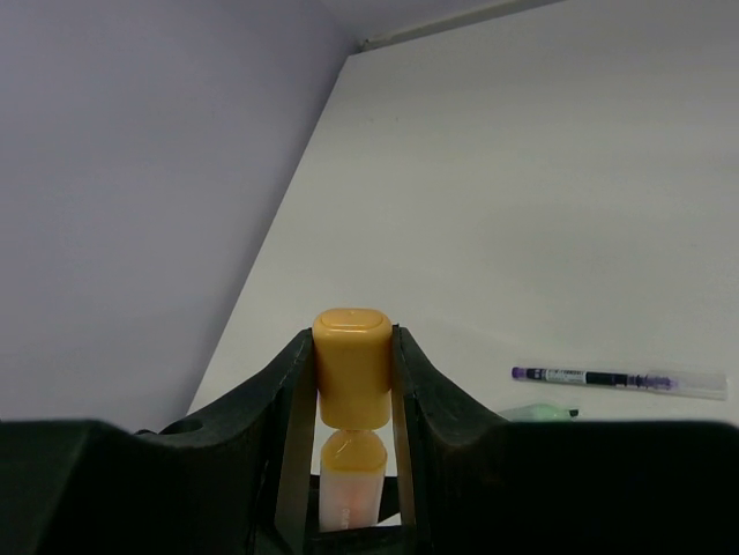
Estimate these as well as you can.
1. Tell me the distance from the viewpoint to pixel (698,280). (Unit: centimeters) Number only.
31.4
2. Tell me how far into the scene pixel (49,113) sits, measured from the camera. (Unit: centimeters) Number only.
51.4
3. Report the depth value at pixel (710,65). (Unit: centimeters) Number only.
36.7
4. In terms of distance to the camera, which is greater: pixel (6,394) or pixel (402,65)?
pixel (402,65)
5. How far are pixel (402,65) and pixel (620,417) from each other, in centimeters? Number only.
54.1
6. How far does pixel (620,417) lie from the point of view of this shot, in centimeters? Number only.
31.2
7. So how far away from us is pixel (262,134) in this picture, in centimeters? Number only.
69.4
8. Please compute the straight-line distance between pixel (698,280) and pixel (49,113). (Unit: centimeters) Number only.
65.5
